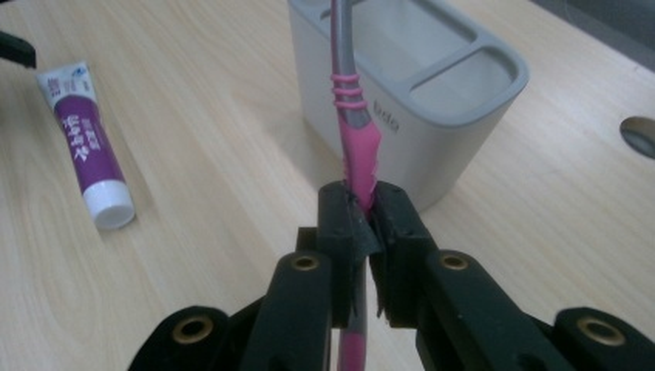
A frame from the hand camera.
What's the distance between the surface at (612, 19) and the white holder cup @ (422, 85)?
Options: 366.5 cm | 175.9 cm
175.9 cm

Answer this for the image: the surface at (529, 33) closer to the camera than the white holder cup @ (422, 85)?
Options: Yes | No
No

Range to the surface at (223, 282)?
Options: 10.7 cm | 7.2 cm | 23.6 cm | 15.9 cm
23.6 cm

Which is farther away in this picture, the surface at (167, 101) or the surface at (612, 19)?
Options: the surface at (167, 101) | the surface at (612, 19)
the surface at (612, 19)

what's the real distance the surface at (305, 27) to the surface at (482, 190)
Options: 11.3 cm | 18.6 cm | 30.7 cm | 50.6 cm
18.6 cm

